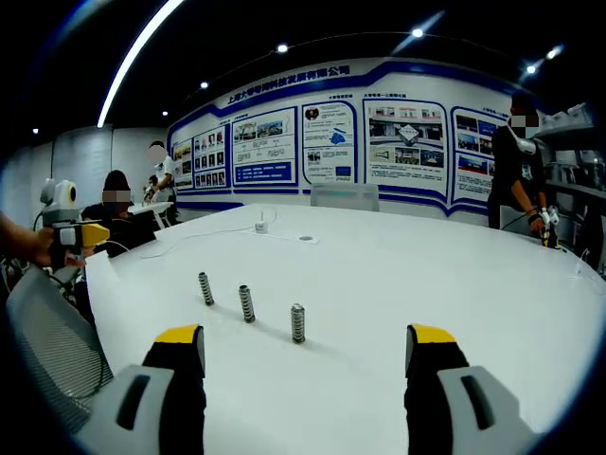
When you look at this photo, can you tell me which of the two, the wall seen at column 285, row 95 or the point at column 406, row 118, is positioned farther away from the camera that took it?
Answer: wall seen at column 285, row 95
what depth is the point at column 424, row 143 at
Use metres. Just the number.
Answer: 1.696
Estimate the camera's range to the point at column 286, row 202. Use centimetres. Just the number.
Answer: 265.4
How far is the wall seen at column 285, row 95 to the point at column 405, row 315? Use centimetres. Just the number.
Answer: 280.3
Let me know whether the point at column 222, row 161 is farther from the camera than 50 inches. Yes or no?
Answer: Yes.
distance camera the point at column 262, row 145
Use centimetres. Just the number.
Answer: 254.0
